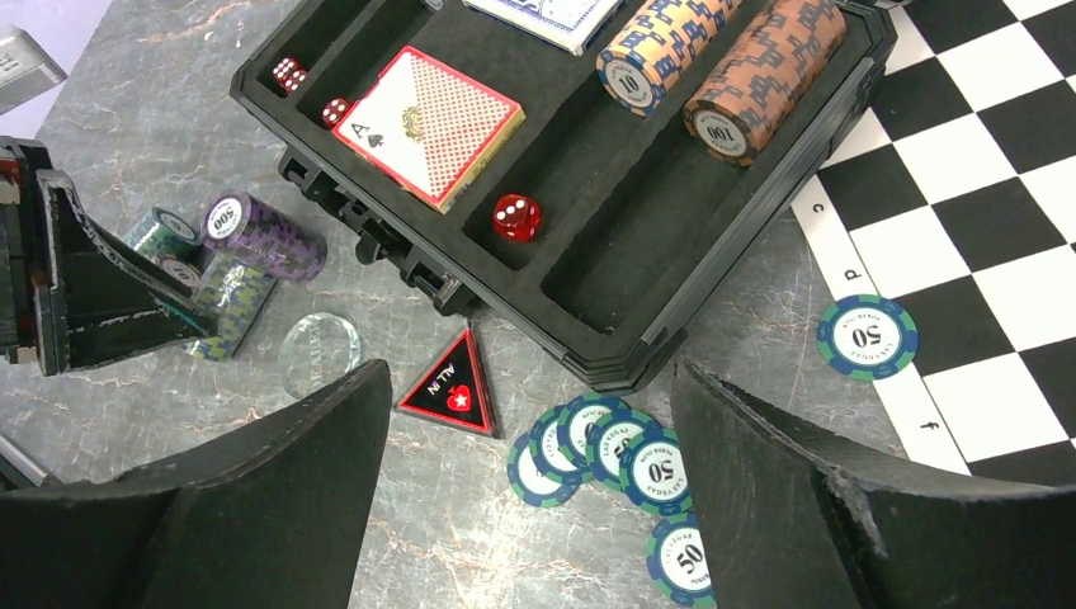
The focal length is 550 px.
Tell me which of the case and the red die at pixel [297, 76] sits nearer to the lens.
case

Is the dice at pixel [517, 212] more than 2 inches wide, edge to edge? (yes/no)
No

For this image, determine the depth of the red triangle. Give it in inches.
12.1

